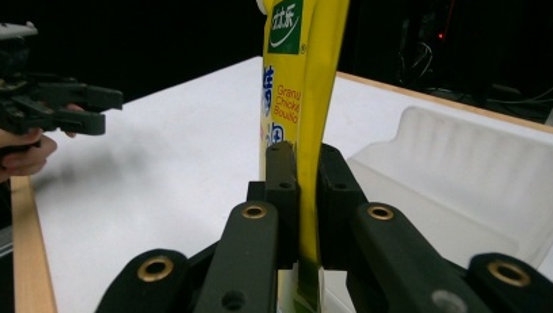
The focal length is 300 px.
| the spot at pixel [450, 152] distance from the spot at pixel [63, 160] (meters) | 0.48 |
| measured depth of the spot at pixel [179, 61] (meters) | 1.04 |
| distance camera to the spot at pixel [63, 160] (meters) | 0.42 |
